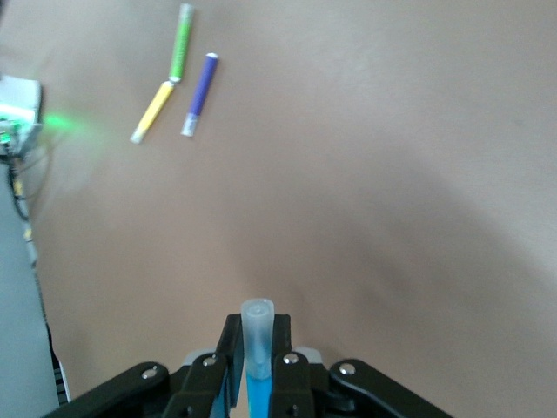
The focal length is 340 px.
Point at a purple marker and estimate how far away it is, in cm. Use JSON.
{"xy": [211, 58], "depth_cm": 51.8}
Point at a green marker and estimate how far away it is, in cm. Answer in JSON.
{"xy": [183, 43], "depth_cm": 56.7}
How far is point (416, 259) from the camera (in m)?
0.326
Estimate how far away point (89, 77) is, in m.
0.787
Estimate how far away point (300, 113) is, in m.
0.423
